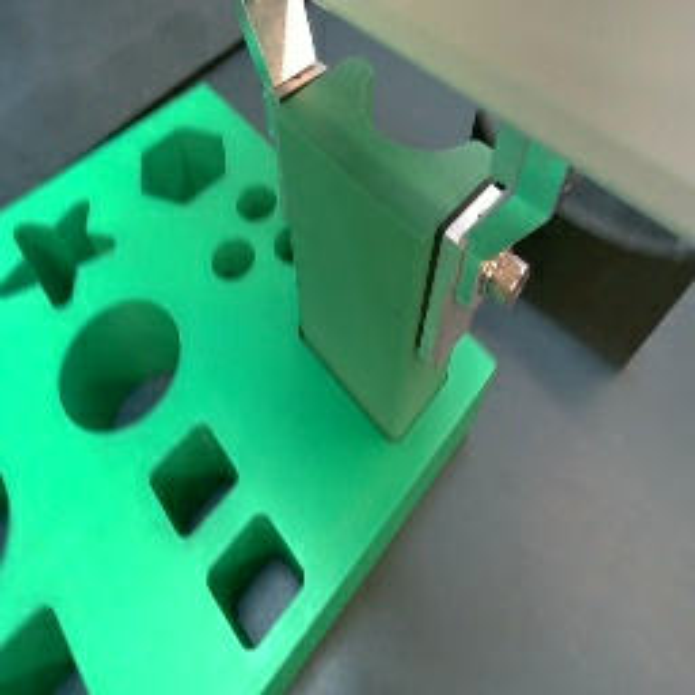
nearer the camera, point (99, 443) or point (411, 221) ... Point (411, 221).
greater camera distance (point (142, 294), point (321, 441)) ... Point (142, 294).
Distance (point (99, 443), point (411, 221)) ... 5.7 inches.
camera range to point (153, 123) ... 10.2 inches.
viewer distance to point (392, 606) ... 7.6 inches.
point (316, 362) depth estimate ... 7.4 inches.
